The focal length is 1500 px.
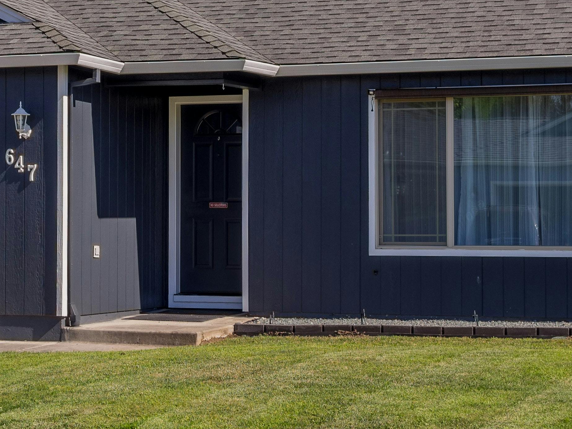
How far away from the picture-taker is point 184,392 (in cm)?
1160

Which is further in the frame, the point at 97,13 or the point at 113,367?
the point at 97,13

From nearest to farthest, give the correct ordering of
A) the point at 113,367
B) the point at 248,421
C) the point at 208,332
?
the point at 248,421, the point at 113,367, the point at 208,332

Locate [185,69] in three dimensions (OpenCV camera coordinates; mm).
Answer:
(-1081, -1562, 16110)

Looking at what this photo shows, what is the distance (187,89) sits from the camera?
56.9ft

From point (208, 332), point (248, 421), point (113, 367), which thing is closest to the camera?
point (248, 421)

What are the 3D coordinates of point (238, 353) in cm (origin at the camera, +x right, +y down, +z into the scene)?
(-45, 129, 1402)

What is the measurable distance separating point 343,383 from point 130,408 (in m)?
1.87

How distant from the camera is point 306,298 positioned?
16.8 metres

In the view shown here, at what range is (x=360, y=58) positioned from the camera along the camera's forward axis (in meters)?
16.5

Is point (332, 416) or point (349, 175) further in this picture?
point (349, 175)

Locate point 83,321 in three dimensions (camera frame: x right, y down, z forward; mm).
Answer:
(-2148, 1139, 15954)

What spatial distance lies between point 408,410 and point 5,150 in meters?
6.64

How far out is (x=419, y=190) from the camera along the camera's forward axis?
652 inches

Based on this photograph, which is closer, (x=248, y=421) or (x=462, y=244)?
(x=248, y=421)

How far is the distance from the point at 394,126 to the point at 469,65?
111 cm

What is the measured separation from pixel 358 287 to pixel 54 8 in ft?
16.4

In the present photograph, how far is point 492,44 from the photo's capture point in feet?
53.4

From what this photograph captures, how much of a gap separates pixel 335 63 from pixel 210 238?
2644 millimetres

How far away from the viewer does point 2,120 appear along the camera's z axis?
15.8 m

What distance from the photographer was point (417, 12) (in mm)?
17407

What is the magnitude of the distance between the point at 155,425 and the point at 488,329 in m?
5.98

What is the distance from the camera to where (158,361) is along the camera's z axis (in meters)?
13.4
